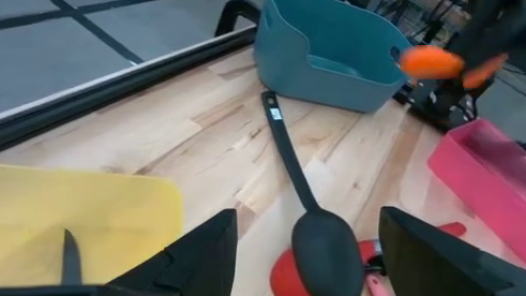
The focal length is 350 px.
does the black ladle located at (312, 240) fall within 6 in of gripper tips
No
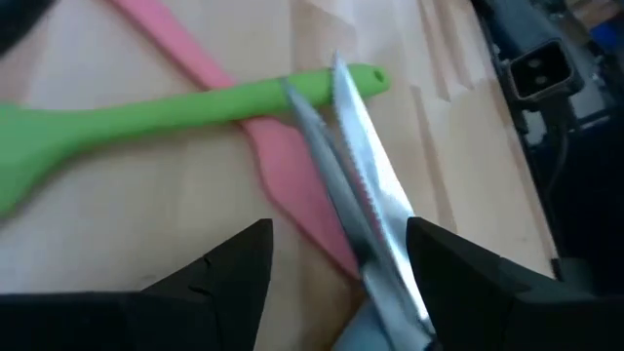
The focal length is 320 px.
does the pink spatula located at (278, 160) fall within 3 in of gripper tips
Yes
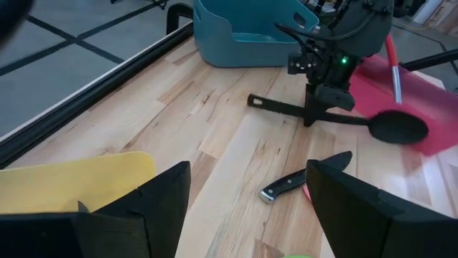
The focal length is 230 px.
does the long black plastic ladle located at (336, 117) fall within 7 in of gripper tips
No
